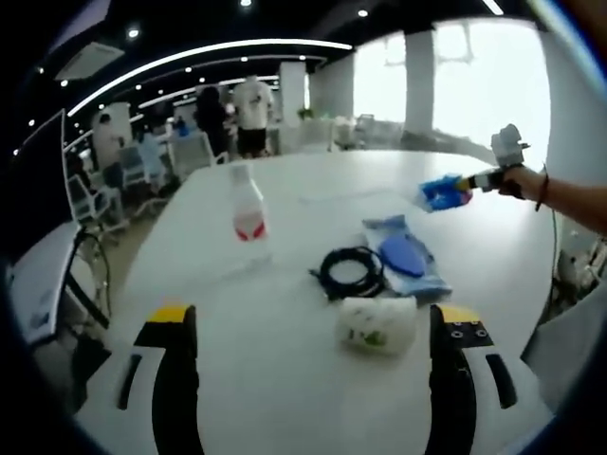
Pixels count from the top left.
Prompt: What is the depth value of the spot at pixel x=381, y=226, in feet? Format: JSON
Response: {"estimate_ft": 1.3}

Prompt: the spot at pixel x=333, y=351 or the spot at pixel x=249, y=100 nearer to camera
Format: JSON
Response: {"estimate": "spot at pixel x=333, y=351"}

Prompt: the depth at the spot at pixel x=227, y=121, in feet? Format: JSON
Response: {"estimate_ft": 7.3}

